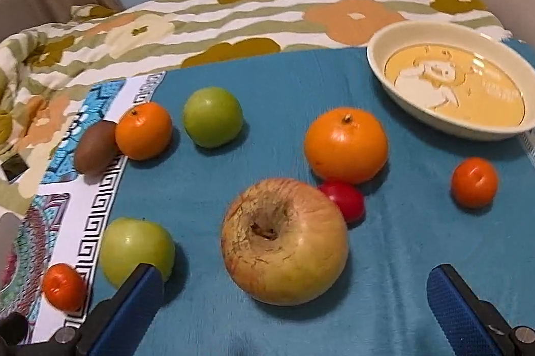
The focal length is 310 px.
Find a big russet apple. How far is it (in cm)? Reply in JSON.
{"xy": [284, 241], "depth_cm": 15.1}
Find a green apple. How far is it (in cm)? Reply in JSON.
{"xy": [136, 250], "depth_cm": 16.9}
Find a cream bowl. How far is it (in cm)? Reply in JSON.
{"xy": [532, 122], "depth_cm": 21.2}
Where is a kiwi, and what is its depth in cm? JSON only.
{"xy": [96, 153], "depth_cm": 25.5}
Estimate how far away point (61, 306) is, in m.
0.17
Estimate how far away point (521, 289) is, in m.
0.17
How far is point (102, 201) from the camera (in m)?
0.25
